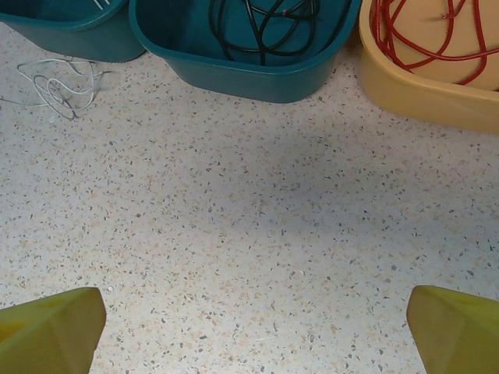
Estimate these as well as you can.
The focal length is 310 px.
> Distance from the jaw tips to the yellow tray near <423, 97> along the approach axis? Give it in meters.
0.129 m
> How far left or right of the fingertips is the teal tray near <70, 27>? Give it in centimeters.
left by 13.8 cm
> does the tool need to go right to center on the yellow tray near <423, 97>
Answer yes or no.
yes
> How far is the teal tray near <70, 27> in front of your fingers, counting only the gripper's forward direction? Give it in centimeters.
19.0 cm
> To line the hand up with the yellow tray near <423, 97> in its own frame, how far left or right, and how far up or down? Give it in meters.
right by 0.107 m / up by 0.040 m
